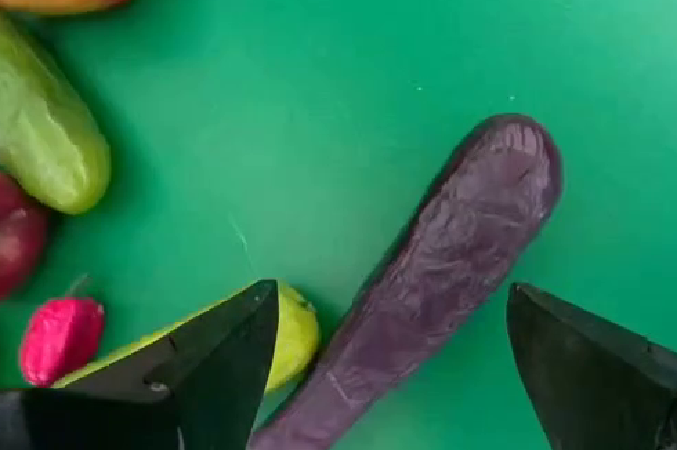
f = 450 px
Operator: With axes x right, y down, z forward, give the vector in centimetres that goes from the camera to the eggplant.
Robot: [2.9, 2.0, 14.8]
